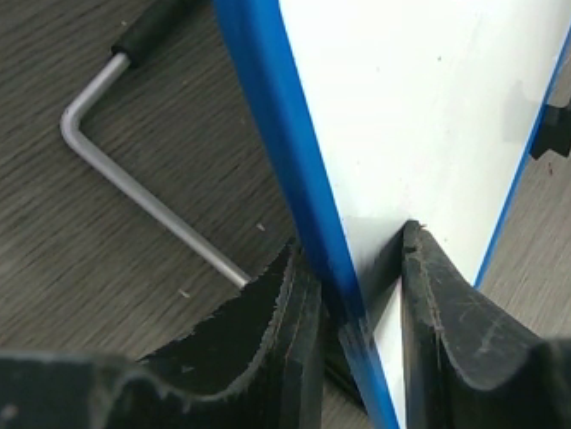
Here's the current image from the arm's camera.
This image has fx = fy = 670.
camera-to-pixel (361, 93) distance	11 centimetres
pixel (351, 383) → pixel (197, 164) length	9 centimetres
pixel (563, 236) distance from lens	33 centimetres
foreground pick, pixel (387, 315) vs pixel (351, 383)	pixel (387, 315)
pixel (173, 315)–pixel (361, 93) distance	12 centimetres
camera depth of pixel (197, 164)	22 centimetres
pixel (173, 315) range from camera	21 centimetres
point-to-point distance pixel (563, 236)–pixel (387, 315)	22 centimetres
